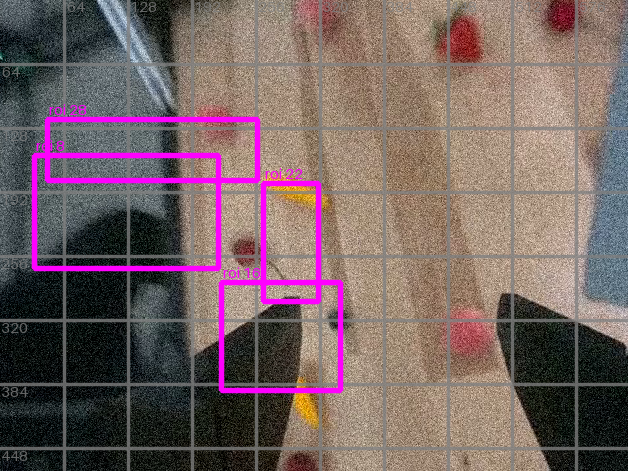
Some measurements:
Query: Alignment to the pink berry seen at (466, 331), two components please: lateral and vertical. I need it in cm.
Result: Right by 5.4 cm, down by 8.7 cm.
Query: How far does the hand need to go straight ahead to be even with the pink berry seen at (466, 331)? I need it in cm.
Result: 12.3 cm.
